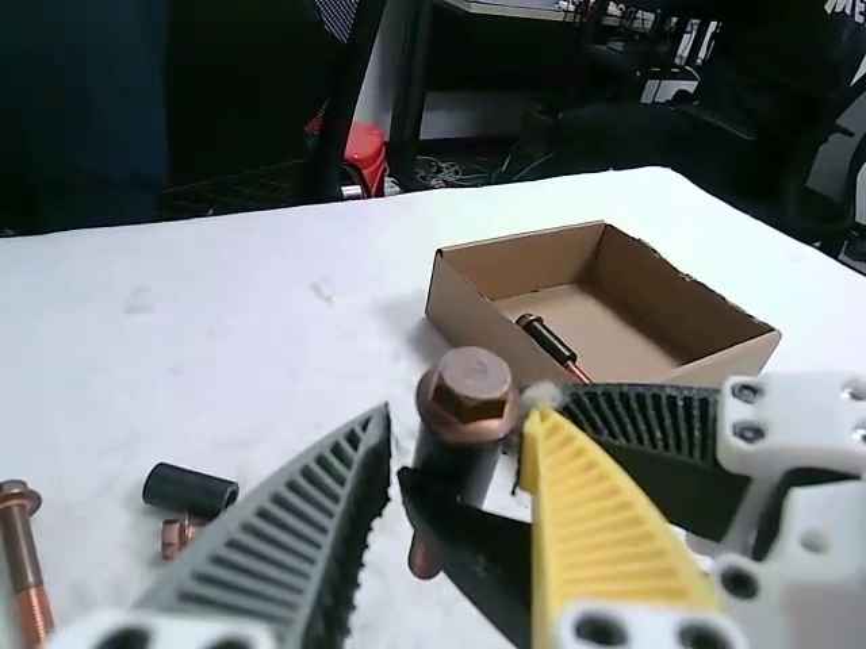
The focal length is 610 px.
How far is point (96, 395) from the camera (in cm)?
27.3
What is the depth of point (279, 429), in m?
0.275
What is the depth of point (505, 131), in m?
2.023
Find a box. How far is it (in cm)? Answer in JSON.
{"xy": [639, 321], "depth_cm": 40.8}
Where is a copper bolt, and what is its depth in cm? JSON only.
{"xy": [181, 530], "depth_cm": 22.6}
